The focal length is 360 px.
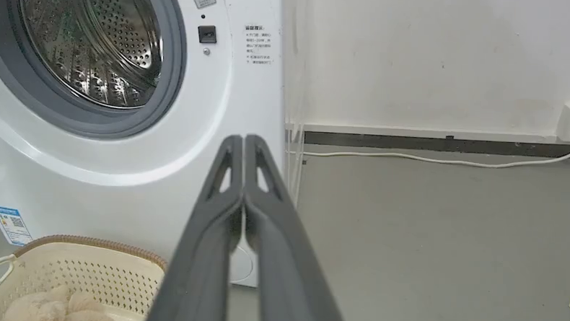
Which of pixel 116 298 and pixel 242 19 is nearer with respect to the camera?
pixel 242 19

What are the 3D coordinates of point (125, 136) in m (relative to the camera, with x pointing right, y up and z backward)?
(-0.248, 0.037, -0.525)

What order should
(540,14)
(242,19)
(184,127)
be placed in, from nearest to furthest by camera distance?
1. (242,19)
2. (184,127)
3. (540,14)

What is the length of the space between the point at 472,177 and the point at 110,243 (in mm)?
858

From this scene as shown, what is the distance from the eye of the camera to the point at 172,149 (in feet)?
1.709

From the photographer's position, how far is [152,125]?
1.672 ft

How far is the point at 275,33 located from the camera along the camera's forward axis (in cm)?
38.9

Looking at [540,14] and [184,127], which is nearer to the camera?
[184,127]

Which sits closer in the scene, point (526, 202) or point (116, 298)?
point (116, 298)

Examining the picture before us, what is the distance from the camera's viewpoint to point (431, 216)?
0.852m

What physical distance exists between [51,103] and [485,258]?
84.9 centimetres

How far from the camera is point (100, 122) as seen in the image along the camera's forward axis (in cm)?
53.3

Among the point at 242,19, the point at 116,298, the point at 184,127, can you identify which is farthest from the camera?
the point at 116,298

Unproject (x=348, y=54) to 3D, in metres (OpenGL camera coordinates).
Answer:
(0.164, 0.278, -0.928)

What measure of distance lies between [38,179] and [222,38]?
44.0 cm

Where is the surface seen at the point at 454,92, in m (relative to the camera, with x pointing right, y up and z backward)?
(0.430, 0.177, -0.957)

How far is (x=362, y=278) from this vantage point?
717 mm

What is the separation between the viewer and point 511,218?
84.4cm

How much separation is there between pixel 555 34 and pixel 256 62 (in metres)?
0.805

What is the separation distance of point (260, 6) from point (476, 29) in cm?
69.5

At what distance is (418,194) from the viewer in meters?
0.919

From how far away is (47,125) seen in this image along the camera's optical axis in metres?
0.536

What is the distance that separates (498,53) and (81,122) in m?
0.931
